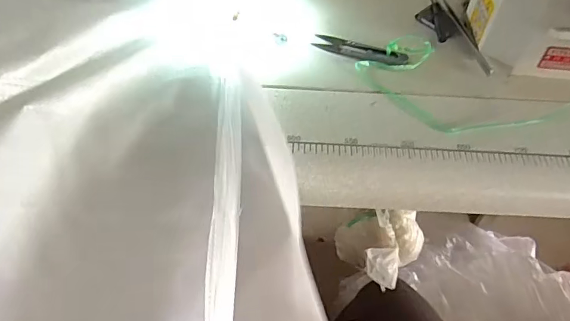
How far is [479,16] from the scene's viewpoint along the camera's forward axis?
0.447 metres

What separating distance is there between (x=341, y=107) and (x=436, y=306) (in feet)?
1.799

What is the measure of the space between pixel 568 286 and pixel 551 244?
21.8cm

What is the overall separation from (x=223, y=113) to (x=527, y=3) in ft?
0.926

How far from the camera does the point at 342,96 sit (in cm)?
42.8

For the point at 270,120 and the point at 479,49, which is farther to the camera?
the point at 479,49

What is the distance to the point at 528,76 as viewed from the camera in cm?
43.9

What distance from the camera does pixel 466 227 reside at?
3.039 ft

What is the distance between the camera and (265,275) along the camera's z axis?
0.312 meters

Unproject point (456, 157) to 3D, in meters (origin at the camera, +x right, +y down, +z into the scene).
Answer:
(0.148, -0.003, 0.386)

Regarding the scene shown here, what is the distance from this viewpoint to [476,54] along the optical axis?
1.462 ft

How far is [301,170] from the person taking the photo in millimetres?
379

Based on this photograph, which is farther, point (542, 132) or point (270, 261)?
point (542, 132)

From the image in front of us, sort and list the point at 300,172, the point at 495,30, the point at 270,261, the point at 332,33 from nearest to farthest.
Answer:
the point at 270,261 → the point at 300,172 → the point at 495,30 → the point at 332,33

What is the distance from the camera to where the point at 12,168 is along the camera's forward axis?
1.118ft

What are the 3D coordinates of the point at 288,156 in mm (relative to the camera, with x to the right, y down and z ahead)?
(4, -3, 377)

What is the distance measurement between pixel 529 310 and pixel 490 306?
6.9 centimetres

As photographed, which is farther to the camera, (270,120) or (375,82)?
(375,82)

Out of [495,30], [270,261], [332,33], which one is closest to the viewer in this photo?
[270,261]

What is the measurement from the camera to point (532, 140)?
0.384 metres

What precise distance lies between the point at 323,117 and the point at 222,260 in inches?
6.82

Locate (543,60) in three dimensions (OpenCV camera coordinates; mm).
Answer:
(248, -96, 420)

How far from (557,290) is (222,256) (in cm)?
69.5
